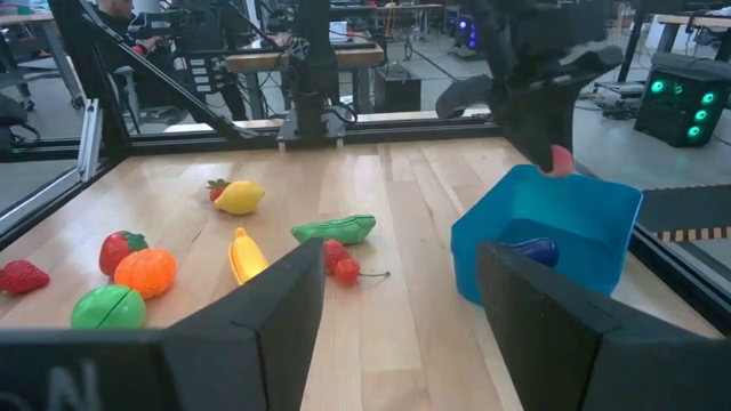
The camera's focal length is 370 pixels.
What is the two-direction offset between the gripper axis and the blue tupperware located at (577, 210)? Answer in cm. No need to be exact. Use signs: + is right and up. +23, -10
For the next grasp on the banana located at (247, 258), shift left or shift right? left
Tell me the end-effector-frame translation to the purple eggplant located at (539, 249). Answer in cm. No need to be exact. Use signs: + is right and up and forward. +16, -11, +22
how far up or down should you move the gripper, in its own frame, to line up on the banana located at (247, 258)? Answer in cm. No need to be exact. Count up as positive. -12
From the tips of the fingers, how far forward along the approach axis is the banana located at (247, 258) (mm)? 220
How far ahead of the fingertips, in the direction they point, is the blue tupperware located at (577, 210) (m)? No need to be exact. 0.29
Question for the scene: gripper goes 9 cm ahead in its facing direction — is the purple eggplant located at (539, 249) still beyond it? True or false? True
